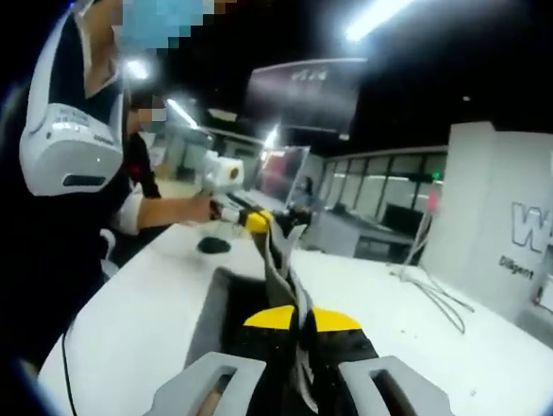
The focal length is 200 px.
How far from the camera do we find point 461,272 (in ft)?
4.986

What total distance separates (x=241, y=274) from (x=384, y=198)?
4.607 meters

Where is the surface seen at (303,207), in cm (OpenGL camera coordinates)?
(44.3, 0.8, -329.3)

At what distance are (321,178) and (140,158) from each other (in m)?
6.035

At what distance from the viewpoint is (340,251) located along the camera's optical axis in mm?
2389

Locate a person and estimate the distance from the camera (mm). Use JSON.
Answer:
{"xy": [175, 211], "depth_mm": 422}

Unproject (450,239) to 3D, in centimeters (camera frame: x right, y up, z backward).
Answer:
(215.5, -37.7, -178.2)

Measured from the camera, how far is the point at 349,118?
593mm

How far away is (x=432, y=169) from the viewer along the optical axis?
2954 mm

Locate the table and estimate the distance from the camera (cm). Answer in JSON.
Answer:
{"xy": [142, 330], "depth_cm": 19.1}

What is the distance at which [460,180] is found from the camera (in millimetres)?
1775

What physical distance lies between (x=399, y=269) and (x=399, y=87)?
254.5 cm

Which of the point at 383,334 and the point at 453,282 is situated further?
the point at 453,282

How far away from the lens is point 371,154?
15.948 feet

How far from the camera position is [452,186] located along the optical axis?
188.9 cm

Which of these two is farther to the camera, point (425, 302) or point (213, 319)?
point (425, 302)

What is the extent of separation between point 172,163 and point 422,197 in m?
6.308

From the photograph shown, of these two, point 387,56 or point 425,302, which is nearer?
point 425,302

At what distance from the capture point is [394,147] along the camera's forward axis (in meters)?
3.909
